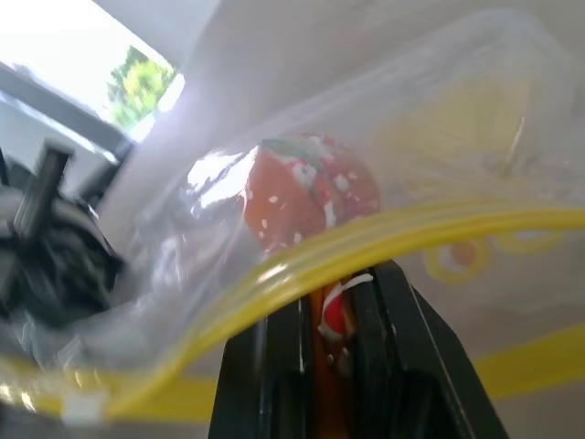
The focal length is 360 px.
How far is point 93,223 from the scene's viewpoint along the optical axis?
0.192 meters

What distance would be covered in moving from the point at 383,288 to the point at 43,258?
0.159 meters

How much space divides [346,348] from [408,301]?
14mm

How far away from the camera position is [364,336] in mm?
61

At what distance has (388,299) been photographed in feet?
0.212

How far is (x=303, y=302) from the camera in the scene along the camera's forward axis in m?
0.066

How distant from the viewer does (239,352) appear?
0.201ft

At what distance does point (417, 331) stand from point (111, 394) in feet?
0.218

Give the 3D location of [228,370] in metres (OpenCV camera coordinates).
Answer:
(-0.010, 0.025, 0.060)

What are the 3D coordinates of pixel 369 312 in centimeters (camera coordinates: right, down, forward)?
(1.5, 1.7, 6.4)

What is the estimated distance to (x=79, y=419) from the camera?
0.077 m

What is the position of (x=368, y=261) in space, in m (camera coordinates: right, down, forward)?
(0.015, 0.008, 0.065)

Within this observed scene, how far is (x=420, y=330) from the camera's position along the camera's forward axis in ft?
0.201

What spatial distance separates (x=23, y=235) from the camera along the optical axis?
6.04 inches

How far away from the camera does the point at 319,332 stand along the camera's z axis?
68 mm
